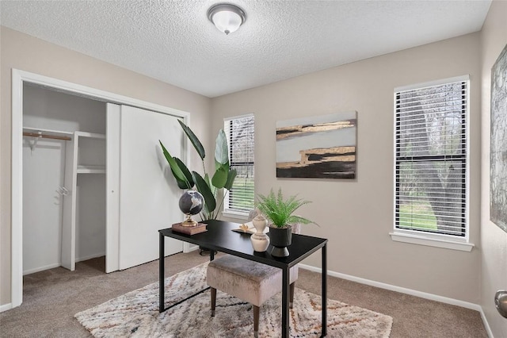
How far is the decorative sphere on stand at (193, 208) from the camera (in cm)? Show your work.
Endpoints: (191, 189), (191, 226)
True size ~ 32.6 cm
Size in the image = 226 - 189 = 37 px
Focal length ~ 250 px
Distance from the camera = focal length * true size / size in the image = 250 * 32.6 / 37 = 220.3 cm
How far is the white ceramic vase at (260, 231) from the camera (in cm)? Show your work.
Endpoints: (258, 213), (263, 252)
True size ~ 26.4 cm
Size in the image = sqrt((263 - 258)**2 + (252 - 213)**2) = 39 px
Distance from the camera = focal length * true size / size in the image = 250 * 26.4 / 39 = 169.2 cm
